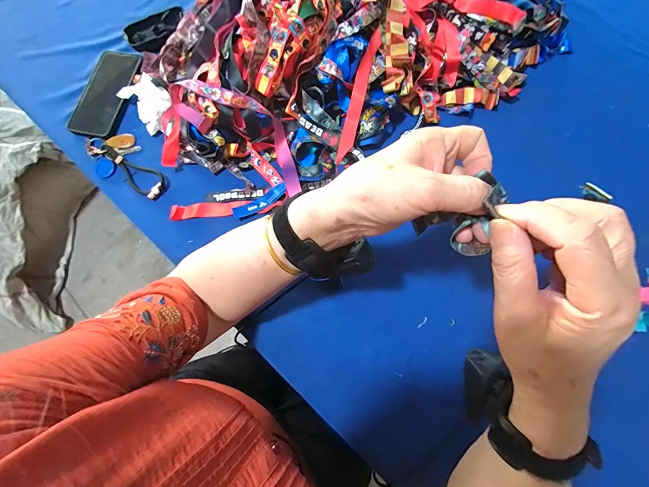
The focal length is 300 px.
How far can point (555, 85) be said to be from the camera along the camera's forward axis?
0.481m

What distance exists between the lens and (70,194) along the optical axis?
1.215m

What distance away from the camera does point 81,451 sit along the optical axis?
18.9 centimetres

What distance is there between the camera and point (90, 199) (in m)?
1.267

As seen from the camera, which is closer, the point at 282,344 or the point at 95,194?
the point at 282,344

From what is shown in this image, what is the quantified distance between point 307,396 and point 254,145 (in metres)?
0.364

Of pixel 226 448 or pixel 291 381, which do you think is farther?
pixel 291 381

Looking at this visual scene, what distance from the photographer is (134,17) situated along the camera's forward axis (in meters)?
0.557

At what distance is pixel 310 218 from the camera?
239 millimetres

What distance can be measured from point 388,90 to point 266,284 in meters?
0.339

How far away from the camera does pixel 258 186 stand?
46.8 centimetres

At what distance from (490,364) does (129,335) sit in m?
0.318

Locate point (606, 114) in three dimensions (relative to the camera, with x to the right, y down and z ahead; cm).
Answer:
(43.7, -20.0, 47.0)

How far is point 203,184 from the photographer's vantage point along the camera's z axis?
471mm

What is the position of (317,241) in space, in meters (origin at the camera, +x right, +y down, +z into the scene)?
(-0.006, -0.001, 0.259)

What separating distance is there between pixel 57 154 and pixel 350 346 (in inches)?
51.26

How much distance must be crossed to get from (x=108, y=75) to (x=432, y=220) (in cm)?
61.3

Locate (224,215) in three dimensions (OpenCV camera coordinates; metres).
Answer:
(-0.146, -0.041, 0.443)

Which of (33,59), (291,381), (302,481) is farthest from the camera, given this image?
(33,59)

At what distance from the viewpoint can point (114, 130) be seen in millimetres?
494

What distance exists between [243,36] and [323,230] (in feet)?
1.161

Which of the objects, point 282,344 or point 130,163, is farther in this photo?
point 130,163

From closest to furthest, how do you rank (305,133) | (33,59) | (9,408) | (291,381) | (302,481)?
(9,408) < (302,481) < (291,381) < (305,133) < (33,59)
